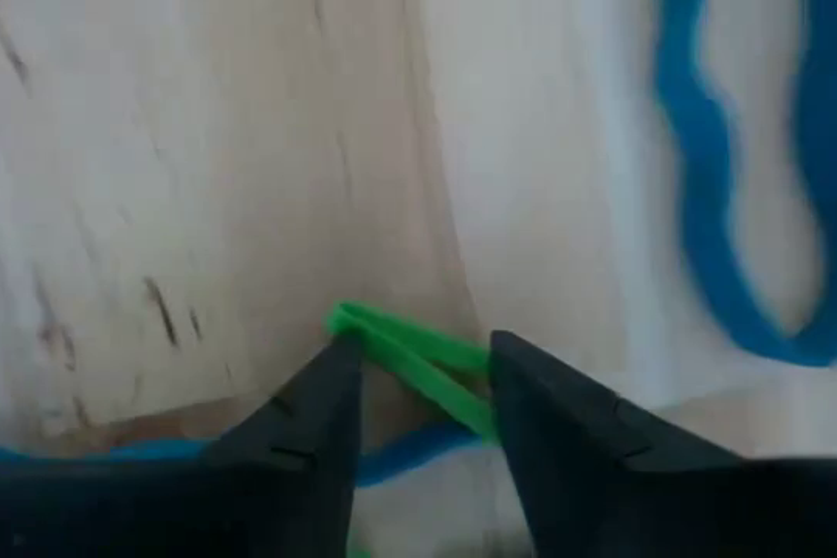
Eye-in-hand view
### After a 2 inches push forward along its pointing axis, is the end effector still shy of the blue strip at x=828, y=86? (yes/no)
No.

### Estimate the left/right move needed to align the gripper with the blue strip at x=828, y=86. In inches, please.
4.0 inches to the right.

### Tell me whether the hand should shift up or down, as the wrist camera sees it, to point at the blue strip at x=828, y=86.
Up.

